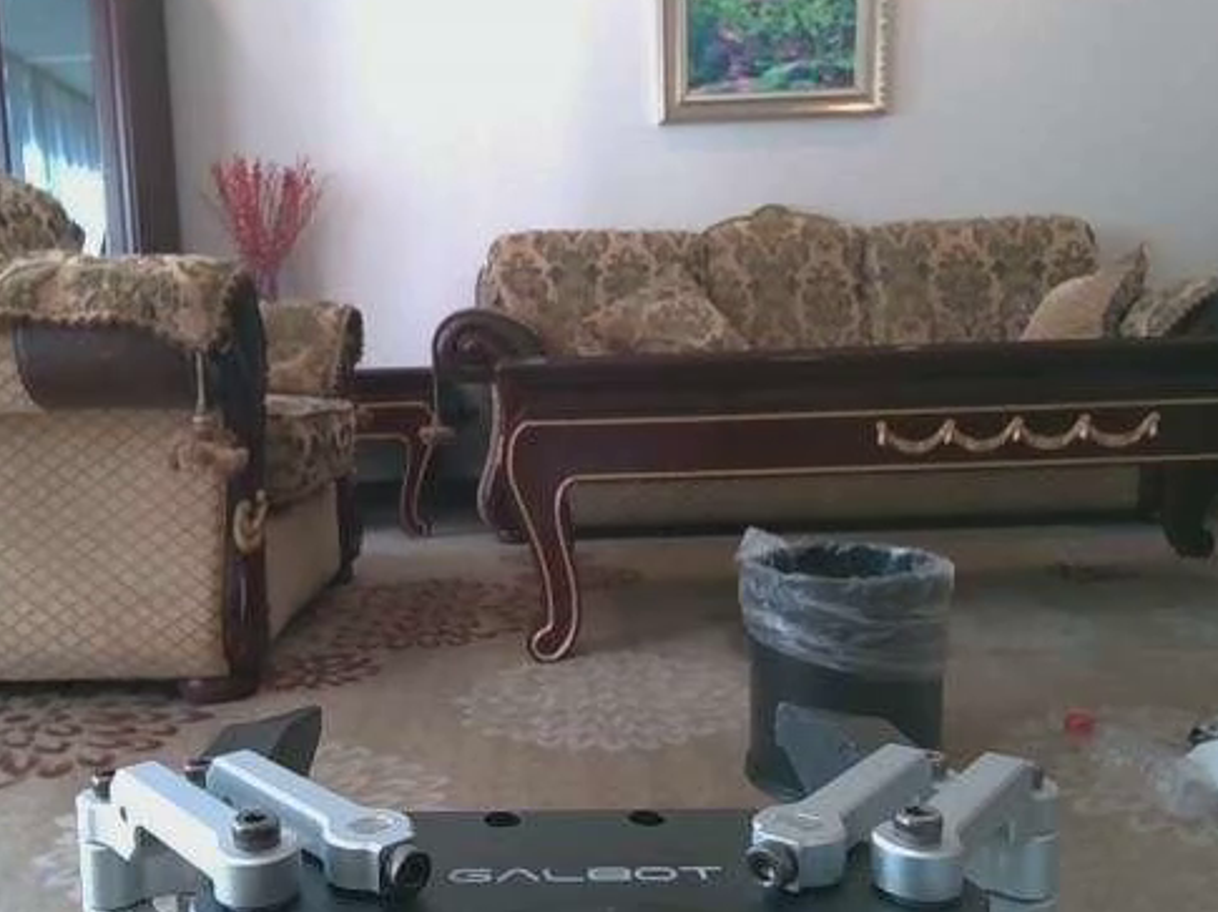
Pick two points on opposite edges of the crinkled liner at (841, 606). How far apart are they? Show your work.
Physical size ~ 22.2 cm
Edge pixels: (739, 593), (949, 620)
Size in the image = sqrt((949 - 739)**2 + (620 - 593)**2) = 212 px
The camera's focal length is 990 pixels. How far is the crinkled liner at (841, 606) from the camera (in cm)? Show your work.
Distance from the camera = focal length * physical size / size in the image = 990 * 22.2 / 212 = 103.7 cm
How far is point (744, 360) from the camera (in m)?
1.499
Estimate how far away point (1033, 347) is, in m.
1.563
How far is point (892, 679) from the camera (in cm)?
105.5
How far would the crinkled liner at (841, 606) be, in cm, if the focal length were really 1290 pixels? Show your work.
Distance from the camera = focal length * physical size / size in the image = 1290 * 22.2 / 212 = 135.1 cm
